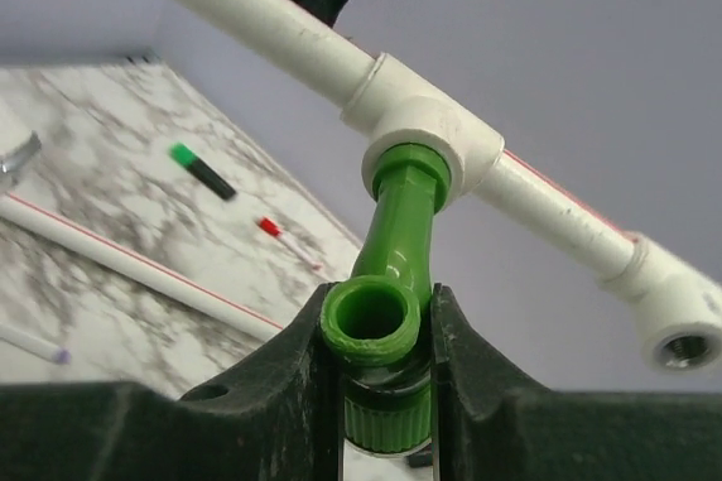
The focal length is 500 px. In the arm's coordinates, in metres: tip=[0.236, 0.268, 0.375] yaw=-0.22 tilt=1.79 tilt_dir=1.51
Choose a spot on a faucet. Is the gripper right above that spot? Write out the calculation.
Faucet: at (402, 225)
Going straight down, the gripper lands at: (388, 299)
Error right in the image ~ -0.010 m, after correcting for the viewing angle (in raw pixels, the point is right of the landing spot)
Error up in the image ~ 0.006 m
Image right, in the arm's axes = (cos(yaw), sin(yaw)) = (cos(-0.22), sin(-0.22)) = (0.976, -0.218)
Image up, in the arm's axes = (-sin(yaw), cos(yaw)) = (0.218, 0.976)
Move = error right * image right + error up * image up = -0.010 * (0.976, -0.218) + 0.006 * (0.218, 0.976) = (-0.008, 0.008) m
New position = tip + move = (0.236, 0.268) + (-0.008, 0.008) = (0.228, 0.276) m
Distance to move = sqrt((-0.008)**2 + 0.008**2) = 0.011 m
Lined up (within 0.02 m)? 0.011 < 0.02, so yes
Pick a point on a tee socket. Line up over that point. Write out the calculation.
Tee socket: at (436, 136)
Going straight down, the gripper lands at: (388, 299)
Error right in the image ~ -0.006 m, after correcting for the viewing angle (in raw pixels, the point is right of the landing spot)
Error up in the image ~ 0.046 m
Image right, in the arm's axes = (cos(yaw), sin(yaw)) = (cos(-0.22), sin(-0.22)) = (0.976, -0.218)
Image up, in the arm's axes = (-sin(yaw), cos(yaw)) = (0.218, 0.976)
Move = error right * image right + error up * image up = -0.006 * (0.976, -0.218) + 0.046 * (0.218, 0.976) = (0.004, 0.046) m
New position = tip + move = (0.236, 0.268) + (0.004, 0.046) = (0.240, 0.314) m
Distance to move = sqrt(0.004**2 + 0.046**2) = 0.046 m
Lined up to begin with (within 0.02 m)? 0.046 >= 0.02, so no
